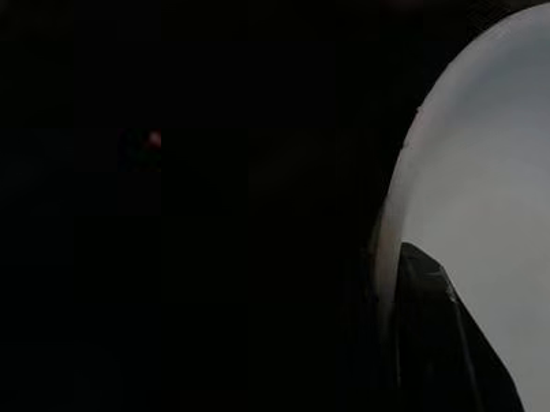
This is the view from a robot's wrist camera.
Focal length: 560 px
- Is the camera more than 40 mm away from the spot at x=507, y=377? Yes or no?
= yes
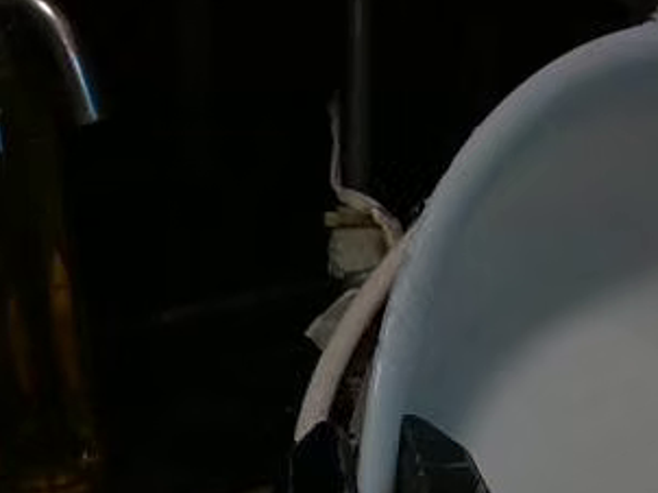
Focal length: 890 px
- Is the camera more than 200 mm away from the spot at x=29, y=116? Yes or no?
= yes
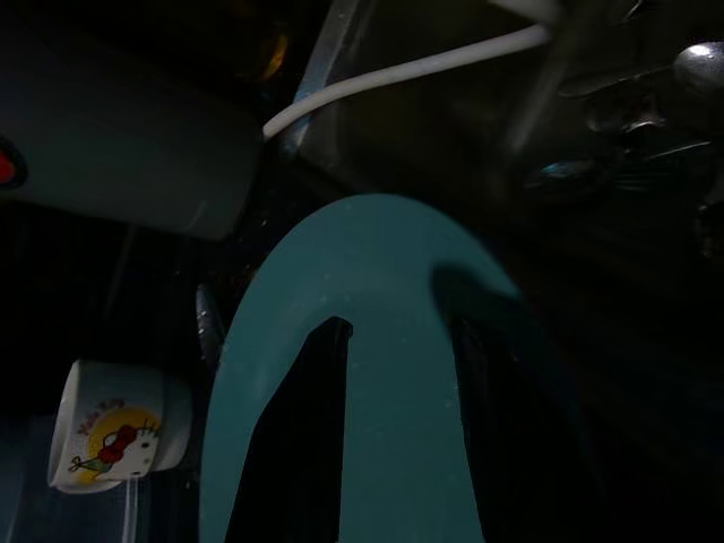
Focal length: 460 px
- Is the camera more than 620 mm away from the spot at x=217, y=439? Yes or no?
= no
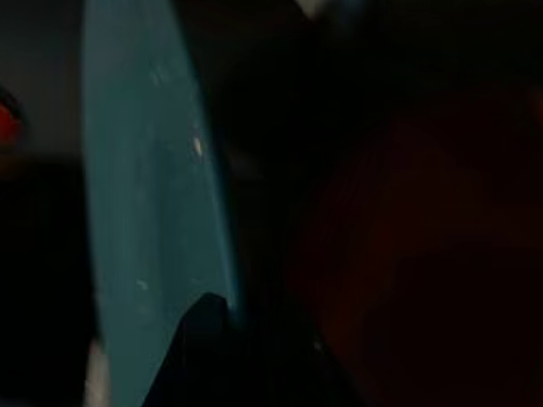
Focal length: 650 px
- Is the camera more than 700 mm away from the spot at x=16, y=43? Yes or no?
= no
